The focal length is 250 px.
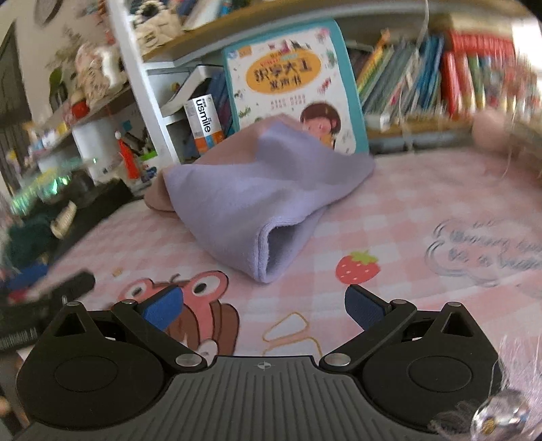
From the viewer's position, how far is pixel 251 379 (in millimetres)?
50

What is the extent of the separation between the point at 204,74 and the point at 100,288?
460 millimetres

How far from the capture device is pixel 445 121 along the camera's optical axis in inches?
13.73

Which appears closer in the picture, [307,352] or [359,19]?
[307,352]

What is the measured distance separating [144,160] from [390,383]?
0.71 m

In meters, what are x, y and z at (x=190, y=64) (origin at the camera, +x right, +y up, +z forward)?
(-0.204, 0.457, 0.593)

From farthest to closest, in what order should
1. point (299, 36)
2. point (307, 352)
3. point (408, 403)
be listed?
point (299, 36) > point (307, 352) > point (408, 403)

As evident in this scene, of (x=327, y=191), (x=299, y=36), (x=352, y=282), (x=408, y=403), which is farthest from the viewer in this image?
(x=299, y=36)

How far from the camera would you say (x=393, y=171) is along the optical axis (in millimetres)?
338

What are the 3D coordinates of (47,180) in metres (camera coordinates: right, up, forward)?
(-0.616, 0.129, 0.522)

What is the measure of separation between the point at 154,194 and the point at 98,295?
193 mm

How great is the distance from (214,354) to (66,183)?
64.9 cm

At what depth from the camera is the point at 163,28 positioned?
15.12 inches

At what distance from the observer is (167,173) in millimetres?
311

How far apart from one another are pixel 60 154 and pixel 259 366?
1293 millimetres

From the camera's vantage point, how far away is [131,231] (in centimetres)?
43.3

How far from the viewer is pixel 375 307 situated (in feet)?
0.30

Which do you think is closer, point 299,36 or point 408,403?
point 408,403

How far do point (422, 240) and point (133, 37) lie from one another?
0.64 metres

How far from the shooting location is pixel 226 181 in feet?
0.88

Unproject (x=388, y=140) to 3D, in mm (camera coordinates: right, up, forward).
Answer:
(231, 156, 404)

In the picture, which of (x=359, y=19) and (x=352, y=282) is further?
(x=359, y=19)

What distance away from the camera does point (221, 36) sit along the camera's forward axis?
44.2 centimetres
